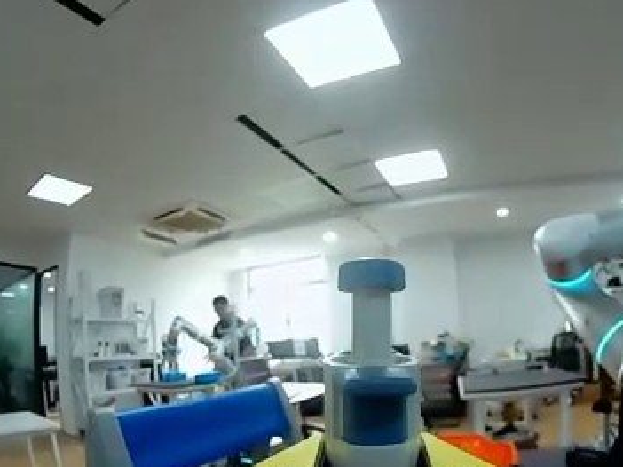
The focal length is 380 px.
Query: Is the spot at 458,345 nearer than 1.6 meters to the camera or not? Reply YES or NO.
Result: NO
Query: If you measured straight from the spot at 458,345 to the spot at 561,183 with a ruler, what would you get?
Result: 2.23 meters
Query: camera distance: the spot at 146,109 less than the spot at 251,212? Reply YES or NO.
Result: YES
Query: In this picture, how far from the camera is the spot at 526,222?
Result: 4.75 meters
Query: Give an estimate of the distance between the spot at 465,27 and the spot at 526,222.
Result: 3.83 meters
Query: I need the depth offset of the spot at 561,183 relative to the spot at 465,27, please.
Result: 1.73 meters
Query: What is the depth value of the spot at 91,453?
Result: 0.24 meters
